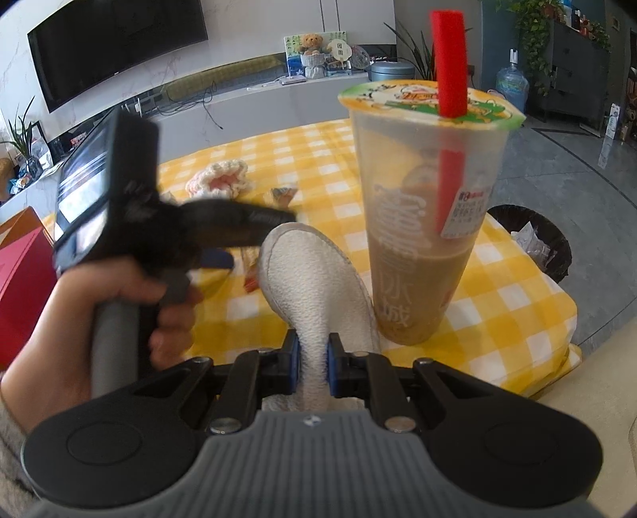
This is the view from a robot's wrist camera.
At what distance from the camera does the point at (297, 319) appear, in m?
0.127 m

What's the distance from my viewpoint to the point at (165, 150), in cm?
150.9 cm

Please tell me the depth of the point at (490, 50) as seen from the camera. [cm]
155.8 cm

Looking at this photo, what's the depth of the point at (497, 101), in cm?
11.4 cm

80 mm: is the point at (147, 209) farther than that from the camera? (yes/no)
yes

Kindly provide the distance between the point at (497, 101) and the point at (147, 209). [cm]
18.8 cm

